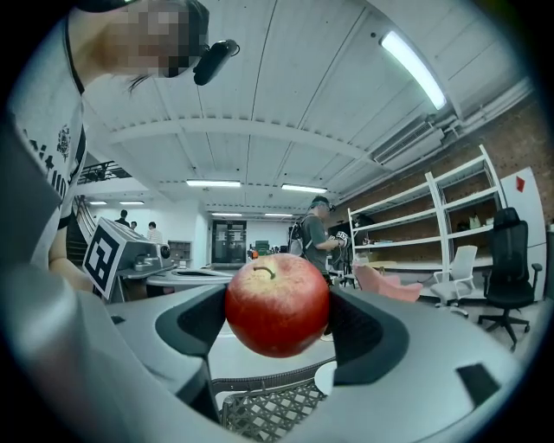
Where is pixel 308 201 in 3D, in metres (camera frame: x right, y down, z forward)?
(1.109, -0.752, 4.594)

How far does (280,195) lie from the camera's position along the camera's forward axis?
13.584 ft

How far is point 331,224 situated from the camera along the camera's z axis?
4.439m

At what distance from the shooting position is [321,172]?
284.9 centimetres

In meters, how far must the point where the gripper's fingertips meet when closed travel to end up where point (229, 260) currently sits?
5.644

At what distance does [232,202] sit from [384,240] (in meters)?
4.643

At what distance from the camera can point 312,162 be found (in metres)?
2.501

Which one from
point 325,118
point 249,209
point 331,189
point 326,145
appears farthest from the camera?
point 249,209

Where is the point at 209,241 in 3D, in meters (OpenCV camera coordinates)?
(-2.869, 0.828, 5.060)

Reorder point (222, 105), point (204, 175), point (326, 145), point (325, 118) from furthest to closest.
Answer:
point (204, 175)
point (326, 145)
point (325, 118)
point (222, 105)

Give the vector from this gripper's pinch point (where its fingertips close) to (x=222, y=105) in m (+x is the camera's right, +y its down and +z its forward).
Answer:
(-0.673, -1.505, 1.121)

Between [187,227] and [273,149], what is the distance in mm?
3572

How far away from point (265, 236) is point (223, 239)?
5.832 feet

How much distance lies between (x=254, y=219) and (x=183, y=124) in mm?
4512

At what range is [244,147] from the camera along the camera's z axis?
2.033 meters

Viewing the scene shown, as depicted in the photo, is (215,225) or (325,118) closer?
(325,118)

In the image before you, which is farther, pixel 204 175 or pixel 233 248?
pixel 233 248

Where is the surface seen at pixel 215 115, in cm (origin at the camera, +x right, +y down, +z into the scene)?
(-81.8, -141.4, 135.2)

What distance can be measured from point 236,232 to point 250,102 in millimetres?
4817

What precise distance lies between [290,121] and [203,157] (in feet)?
5.549

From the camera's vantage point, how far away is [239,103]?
1241 mm

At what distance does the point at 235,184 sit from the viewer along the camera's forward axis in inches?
99.59

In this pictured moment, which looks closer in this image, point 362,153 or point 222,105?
point 222,105

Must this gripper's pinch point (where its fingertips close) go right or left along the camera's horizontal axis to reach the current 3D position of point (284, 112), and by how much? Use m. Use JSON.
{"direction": "right", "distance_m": 0.093}

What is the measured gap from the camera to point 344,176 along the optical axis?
117.30 inches

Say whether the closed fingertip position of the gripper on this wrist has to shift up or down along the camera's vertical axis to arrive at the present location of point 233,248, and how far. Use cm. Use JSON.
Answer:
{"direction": "down", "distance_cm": 107.1}

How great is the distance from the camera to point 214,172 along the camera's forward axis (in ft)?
8.751
